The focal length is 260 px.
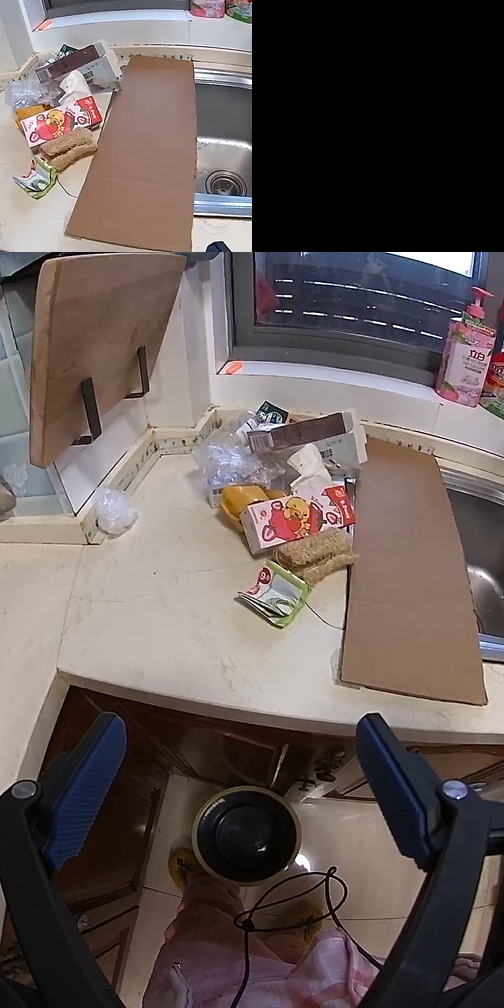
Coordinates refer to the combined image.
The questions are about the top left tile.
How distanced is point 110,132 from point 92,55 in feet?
0.601

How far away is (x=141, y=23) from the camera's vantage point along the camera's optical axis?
0.716 metres

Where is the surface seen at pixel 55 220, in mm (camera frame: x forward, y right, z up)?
(363, -107, -144)

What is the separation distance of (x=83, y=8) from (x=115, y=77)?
38.6 cm

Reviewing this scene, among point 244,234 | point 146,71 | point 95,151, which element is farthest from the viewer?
point 146,71

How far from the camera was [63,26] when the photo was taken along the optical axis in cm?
73.3

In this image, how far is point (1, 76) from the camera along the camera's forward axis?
0.698m

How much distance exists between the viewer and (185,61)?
714 millimetres

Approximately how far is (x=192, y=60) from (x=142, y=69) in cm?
17.7

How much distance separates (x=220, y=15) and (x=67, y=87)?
0.527 metres

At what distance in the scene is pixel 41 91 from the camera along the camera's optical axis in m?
0.556

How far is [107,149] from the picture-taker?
0.467 metres

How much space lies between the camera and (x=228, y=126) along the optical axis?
0.748m

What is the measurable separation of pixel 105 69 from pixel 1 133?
0.277m

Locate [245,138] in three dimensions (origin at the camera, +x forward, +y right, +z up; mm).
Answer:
(755, 382, -26)

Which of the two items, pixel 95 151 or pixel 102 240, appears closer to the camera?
pixel 102 240

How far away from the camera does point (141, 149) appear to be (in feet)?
1.515

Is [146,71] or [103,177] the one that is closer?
[103,177]

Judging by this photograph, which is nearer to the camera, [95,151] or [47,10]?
[95,151]

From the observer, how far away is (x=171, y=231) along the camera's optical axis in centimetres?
33.7

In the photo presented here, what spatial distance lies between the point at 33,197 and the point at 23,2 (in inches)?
23.26

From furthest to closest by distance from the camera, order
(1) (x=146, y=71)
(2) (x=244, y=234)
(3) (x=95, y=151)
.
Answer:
(1) (x=146, y=71) → (3) (x=95, y=151) → (2) (x=244, y=234)

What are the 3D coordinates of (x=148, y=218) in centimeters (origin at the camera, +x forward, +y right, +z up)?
(35.6, 3.5, -13.3)
